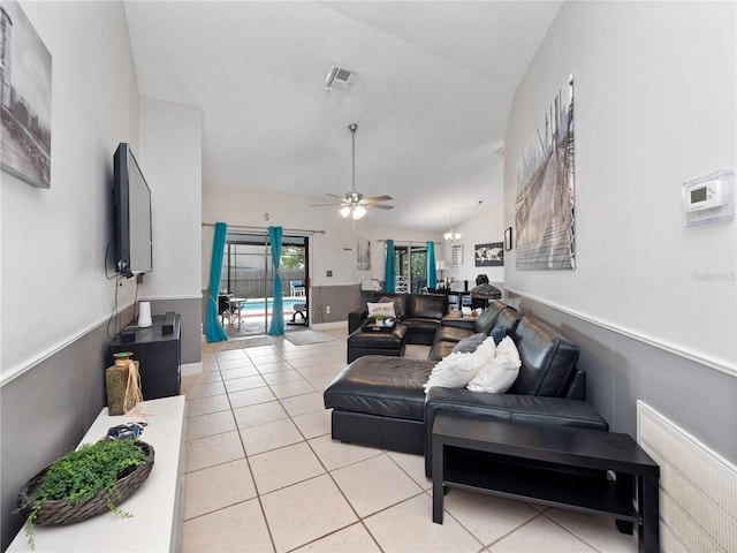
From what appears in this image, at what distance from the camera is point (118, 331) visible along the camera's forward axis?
2449mm

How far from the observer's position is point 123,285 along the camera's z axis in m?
2.65

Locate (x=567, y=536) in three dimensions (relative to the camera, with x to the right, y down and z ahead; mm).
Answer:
(916, 1197, 1396)

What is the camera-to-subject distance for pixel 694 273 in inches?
43.5

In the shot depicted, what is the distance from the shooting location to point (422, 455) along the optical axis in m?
2.03

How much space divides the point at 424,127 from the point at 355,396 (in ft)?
12.6

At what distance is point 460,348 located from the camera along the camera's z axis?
2.57 metres

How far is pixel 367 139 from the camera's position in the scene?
14.9ft

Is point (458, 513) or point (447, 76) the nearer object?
point (458, 513)

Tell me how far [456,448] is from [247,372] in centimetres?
288

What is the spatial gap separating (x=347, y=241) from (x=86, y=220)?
543 cm

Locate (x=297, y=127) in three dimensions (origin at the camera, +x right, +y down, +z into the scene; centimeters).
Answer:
(-96, -202, 410)

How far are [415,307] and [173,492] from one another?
4.50 meters

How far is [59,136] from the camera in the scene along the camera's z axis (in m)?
1.32

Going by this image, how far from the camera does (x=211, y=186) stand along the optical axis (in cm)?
551

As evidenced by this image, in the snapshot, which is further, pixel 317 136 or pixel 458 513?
pixel 317 136

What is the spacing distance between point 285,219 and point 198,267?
2661 mm

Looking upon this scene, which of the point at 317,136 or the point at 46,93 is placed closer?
the point at 46,93

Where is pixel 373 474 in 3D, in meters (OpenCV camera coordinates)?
(0.03, 1.21, 1.85)

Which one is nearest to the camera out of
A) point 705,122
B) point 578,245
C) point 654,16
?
point 705,122

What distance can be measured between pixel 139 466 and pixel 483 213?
28.3ft

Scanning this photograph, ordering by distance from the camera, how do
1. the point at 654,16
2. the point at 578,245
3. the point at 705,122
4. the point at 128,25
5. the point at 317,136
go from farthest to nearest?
1. the point at 317,136
2. the point at 128,25
3. the point at 578,245
4. the point at 654,16
5. the point at 705,122

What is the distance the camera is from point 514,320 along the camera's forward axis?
105 inches
